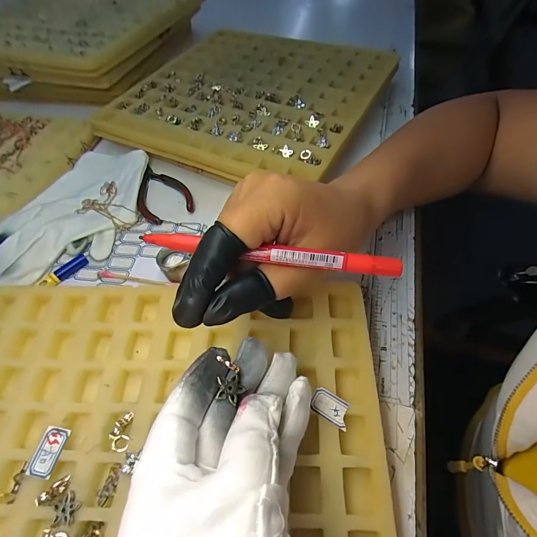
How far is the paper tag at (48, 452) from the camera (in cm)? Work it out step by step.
Opposite edges: (60, 427), (35, 477)
Physical size: about 3.1 cm
Apparent size = sqrt((60 - 35)^2 + (477 - 427)^2) = 56 px
Focal length: about 330 px
Depth = focal length * physical size / apparent size = 330 * 3.1 / 56 = 18.3 cm
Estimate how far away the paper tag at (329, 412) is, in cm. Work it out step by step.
Opposite edges: (310, 402), (346, 427)
Physical size: about 2.4 cm
Apparent size = sqrt((346 - 310)^2 + (427 - 402)^2) = 44 px
Depth = focal length * physical size / apparent size = 330 * 2.4 / 44 = 18.0 cm
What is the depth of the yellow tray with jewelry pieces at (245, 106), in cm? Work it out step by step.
Opposite edges: (93, 128), (398, 57)
Physical size: about 35.6 cm
Apparent size = sqrt((398 - 93)^2 + (128 - 57)^2) = 313 px
Depth = focal length * physical size / apparent size = 330 * 35.6 / 313 = 37.5 cm
